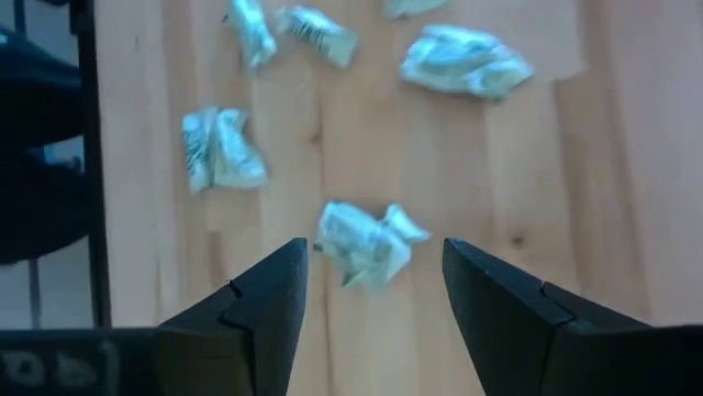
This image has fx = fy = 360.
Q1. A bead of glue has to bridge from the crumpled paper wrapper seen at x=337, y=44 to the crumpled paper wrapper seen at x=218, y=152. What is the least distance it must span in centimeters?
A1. 5

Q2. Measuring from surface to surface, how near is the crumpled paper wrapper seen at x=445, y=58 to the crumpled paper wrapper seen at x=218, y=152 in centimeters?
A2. 9

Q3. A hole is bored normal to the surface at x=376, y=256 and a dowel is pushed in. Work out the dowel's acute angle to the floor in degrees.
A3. 82

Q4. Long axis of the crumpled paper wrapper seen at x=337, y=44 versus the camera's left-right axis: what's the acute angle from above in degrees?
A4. 35

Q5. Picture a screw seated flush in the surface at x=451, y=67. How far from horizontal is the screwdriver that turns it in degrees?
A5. 88

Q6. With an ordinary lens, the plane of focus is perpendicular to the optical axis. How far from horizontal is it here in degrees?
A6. 20

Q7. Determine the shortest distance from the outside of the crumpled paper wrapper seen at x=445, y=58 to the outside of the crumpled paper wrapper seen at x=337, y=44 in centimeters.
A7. 3

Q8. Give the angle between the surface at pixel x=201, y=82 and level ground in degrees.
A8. 0

